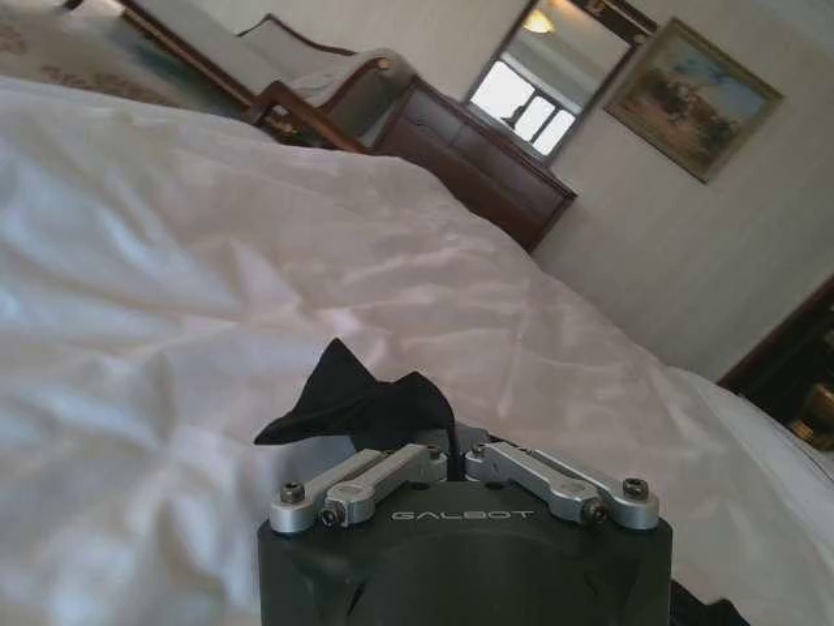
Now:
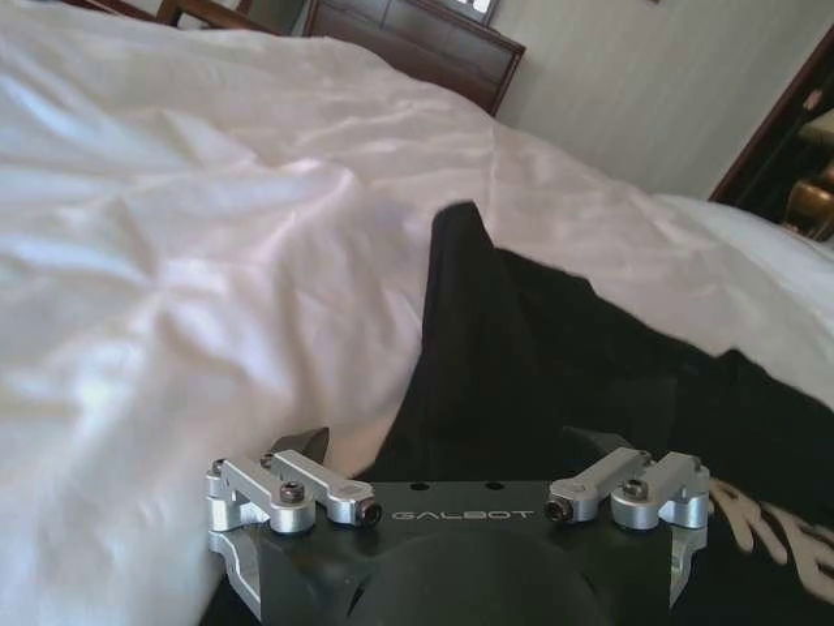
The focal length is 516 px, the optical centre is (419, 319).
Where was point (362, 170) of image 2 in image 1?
[397, 324]
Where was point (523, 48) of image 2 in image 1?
[574, 195]
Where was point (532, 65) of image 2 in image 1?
[579, 211]
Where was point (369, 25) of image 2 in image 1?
[439, 142]
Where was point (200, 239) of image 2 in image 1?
[224, 415]
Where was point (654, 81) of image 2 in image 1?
[692, 251]
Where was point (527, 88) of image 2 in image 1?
[571, 229]
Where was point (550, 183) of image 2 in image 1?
[573, 349]
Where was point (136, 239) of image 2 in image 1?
[165, 405]
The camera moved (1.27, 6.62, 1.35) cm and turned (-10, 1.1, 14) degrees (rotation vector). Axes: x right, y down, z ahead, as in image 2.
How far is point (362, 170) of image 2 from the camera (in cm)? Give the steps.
In image 1: (397, 324)
Lens distortion: small
Without the rotation = (397, 324) rotated by (10, -1.1, -14) degrees = (378, 241)
Shift in y = 241 - 170 = 71 px
Pixels from centre = 241 - 319 = -78 px
Depth = (focal length * move down - pixels from centre * move ahead) / shift = (516 * 6.62 - (-78) * 1.35) / 71 = (3415.92 - (-105.3)) / 71 = 3521.22 / 71 = 49.6 cm
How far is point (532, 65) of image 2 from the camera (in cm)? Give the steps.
In image 1: (579, 211)
Lens distortion: small
Without the rotation = (579, 211) rotated by (10, -1.1, -14) degrees = (534, 77)
Shift in y = 77 - 65 = 12 px
Pixels from centre = 77 - 319 = -242 px
Depth = (focal length * move down - pixels from centre * move ahead) / shift = (516 * 6.62 - (-242) * 1.35) / 12 = (3415.92 - (-326.7)) / 12 = 3742.62 / 12 = 311.9 cm
